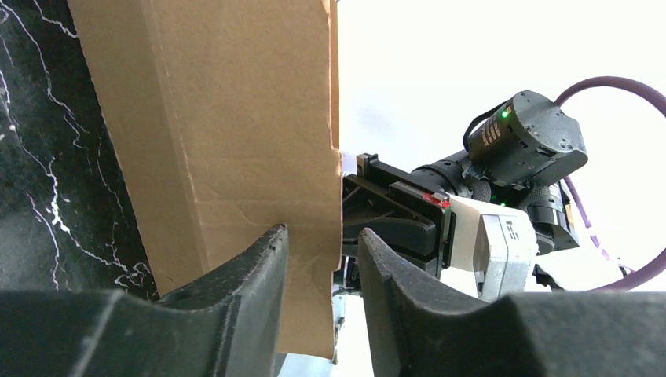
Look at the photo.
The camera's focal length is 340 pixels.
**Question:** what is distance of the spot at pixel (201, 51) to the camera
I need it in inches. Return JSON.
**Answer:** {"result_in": 4}

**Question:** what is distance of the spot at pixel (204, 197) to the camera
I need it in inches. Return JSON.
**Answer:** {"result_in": 6}

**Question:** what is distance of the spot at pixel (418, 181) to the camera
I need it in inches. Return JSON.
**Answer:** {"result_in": 10}

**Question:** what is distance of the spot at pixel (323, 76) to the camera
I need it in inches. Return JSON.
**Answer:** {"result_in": 5}

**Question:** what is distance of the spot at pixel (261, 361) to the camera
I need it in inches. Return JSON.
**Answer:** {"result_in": 3}

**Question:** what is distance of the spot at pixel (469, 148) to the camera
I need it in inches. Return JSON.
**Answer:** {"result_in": 11}

